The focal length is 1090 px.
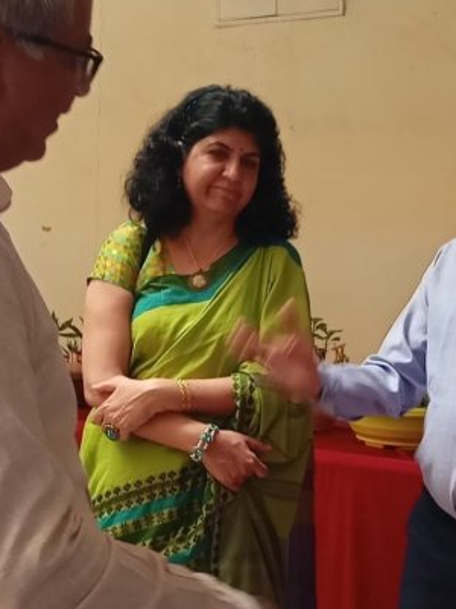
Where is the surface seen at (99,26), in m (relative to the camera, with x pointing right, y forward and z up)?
(-0.58, 5.12, 1.27)

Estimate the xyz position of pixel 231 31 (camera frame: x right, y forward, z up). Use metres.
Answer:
(0.02, 4.73, 1.17)

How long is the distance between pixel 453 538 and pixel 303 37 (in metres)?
2.89

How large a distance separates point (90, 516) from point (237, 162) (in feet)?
4.46

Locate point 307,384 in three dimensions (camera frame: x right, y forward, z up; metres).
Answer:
(0.15, 2.07, -0.15)

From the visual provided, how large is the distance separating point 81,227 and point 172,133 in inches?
116

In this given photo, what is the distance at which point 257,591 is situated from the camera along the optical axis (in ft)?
7.22

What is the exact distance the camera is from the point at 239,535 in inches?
86.3

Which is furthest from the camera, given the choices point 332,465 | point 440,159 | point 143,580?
point 440,159

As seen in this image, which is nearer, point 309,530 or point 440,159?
point 309,530

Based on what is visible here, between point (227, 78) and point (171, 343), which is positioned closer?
point (171, 343)

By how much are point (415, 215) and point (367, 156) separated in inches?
12.8

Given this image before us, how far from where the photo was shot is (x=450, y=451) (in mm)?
2045

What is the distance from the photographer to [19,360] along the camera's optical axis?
996 mm

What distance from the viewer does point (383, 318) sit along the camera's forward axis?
4328 mm

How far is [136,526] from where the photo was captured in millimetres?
2191

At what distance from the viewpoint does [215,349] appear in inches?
89.0

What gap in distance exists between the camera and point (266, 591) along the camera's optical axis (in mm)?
2205

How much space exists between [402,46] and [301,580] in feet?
8.59

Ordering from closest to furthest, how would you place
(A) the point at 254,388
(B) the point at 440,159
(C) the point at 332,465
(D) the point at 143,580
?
(D) the point at 143,580 → (A) the point at 254,388 → (C) the point at 332,465 → (B) the point at 440,159

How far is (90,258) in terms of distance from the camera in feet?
17.4

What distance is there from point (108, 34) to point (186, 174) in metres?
2.93

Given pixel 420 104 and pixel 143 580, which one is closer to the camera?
pixel 143 580
